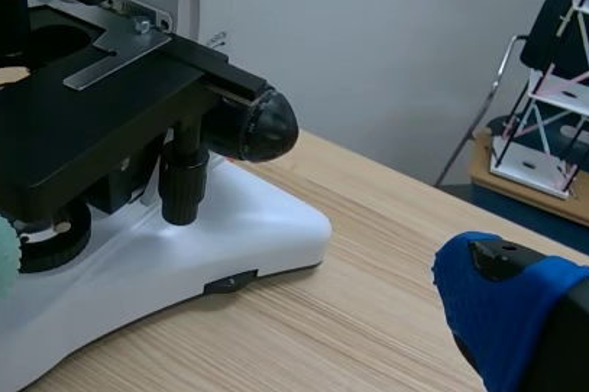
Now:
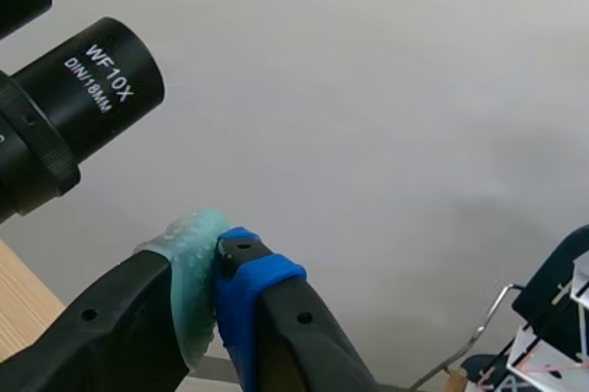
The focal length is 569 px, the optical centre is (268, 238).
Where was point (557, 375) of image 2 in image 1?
[573, 96]
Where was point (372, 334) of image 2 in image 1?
[395, 135]
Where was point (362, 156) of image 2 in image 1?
out of view
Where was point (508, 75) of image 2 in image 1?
out of view
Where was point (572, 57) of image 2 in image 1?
out of view
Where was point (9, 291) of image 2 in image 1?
hidden
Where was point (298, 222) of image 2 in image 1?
[308, 35]
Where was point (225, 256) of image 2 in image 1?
on the gripper
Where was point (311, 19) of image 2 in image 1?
out of view
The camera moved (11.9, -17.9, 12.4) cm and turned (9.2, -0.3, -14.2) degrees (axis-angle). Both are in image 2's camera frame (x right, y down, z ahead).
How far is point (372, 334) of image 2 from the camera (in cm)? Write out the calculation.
In image 1: (395, 135)
Lens distortion: small
With the camera's turn undone = (395, 135) rotated by (-9.2, 0.3, 14.2) degrees = (407, 261)
Parallax in y = 261 - 334 = -73 px
Pixels from centre = 261 - 238 = 23 px
Depth = (focal length * move down - pixels from centre * move ahead) / parallax = (569 * (-17.9) - 23 * 12.4) / (-73) = (-10185.1 - 285.2) / (-73) = -10470.3 / (-73) = 143.4 cm
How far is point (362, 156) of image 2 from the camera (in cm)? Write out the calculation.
In image 1: out of view, so can't triangulate
Depth by eye: about 111.7 cm
